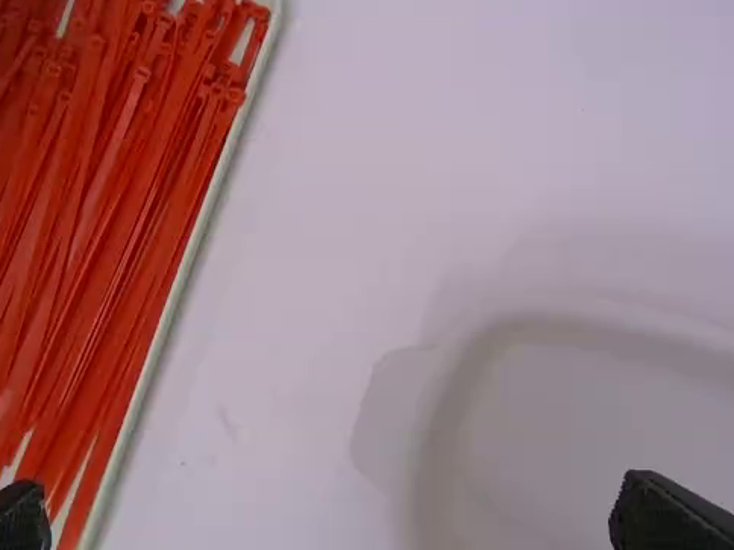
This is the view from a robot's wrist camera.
1. The point at (x=276, y=167) vs the point at (x=599, y=367), which is nearer the lens?
A. the point at (x=276, y=167)
B. the point at (x=599, y=367)
B.
2. I want to know how far the point at (x=310, y=311) is from the camera.
A. 311 millimeters
B. 544 millimeters
A.
3. the depth at the point at (x=258, y=537)?
A. 731 millimeters
B. 295 millimeters
C. 464 millimeters
D. 1152 millimeters
B.
4. Estimate the distance that separates the point at (x=570, y=137) and the point at (x=599, y=367).
A. 114 millimeters
B. 40 millimeters
C. 67 millimeters
A.
